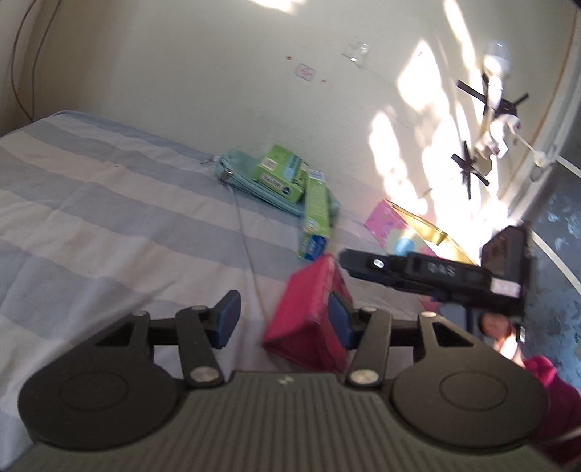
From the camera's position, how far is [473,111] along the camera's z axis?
49.7 centimetres

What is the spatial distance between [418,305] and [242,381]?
0.39 meters

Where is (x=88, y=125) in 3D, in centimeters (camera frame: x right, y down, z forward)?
(-33.2, -18.4, 34.3)

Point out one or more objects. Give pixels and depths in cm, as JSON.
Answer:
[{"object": "pink box", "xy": [392, 225], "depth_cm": 49.1}, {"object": "striped bed", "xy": [109, 218], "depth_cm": 22.1}]

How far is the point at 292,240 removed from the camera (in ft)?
1.17

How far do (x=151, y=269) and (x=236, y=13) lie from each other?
424 millimetres

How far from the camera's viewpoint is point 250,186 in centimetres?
39.4

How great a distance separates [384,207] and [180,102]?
444mm

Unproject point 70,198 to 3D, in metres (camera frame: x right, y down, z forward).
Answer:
(-0.215, -0.035, 0.209)

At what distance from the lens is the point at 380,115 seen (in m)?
0.49

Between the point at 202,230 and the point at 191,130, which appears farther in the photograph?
the point at 191,130

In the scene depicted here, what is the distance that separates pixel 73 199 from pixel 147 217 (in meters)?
0.09

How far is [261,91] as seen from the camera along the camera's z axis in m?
0.43

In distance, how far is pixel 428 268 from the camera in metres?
0.18

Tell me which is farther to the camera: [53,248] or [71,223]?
[71,223]

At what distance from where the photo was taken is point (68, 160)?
0.819ft

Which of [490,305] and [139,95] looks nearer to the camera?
[490,305]

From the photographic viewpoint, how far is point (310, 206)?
35.4 centimetres
